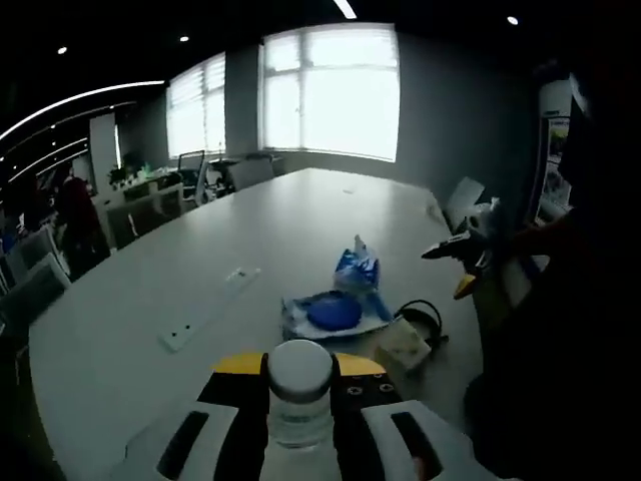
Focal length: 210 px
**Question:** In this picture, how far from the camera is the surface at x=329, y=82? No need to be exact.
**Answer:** Around 1.8 metres

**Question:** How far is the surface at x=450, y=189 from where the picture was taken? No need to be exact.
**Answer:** Around 1.7 metres

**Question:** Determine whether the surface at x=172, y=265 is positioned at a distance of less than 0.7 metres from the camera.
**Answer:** Yep

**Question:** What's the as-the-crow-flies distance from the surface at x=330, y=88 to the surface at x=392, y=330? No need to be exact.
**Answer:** Around 2.5 metres

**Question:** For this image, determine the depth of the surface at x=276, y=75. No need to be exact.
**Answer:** Around 2.0 metres

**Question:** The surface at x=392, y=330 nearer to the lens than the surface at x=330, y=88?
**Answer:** Yep

